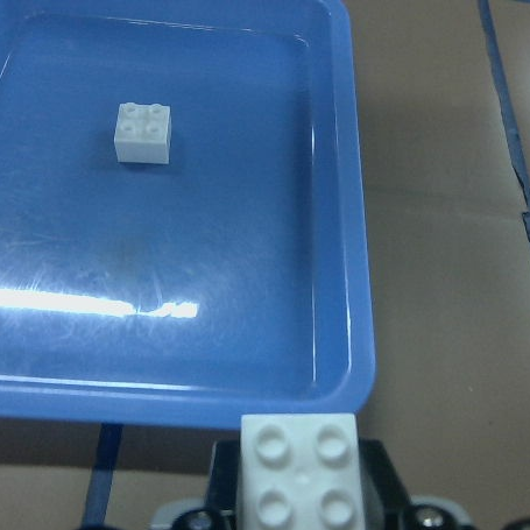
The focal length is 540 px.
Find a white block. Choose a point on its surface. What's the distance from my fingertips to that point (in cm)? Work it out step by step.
Where the fingertips would meet: at (299, 478), depth ~ 16.0 cm
White block: at (301, 489), depth ~ 14.0 cm
Ahead = object depth - fingertip depth = 14.0 - 16.0 = -2.0 cm
Right of the fingertips ~ -0.1 cm
Down from the fingertips ~ -0.4 cm
Total distance = sqrt(ahead**2 + right**2 + down**2) = sqrt((-2.0)**2 + (-0.1)**2 + (-0.4)**2) = 2.0 cm
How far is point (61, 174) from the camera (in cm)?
34.0
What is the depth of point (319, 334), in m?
0.292
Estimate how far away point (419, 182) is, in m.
0.361
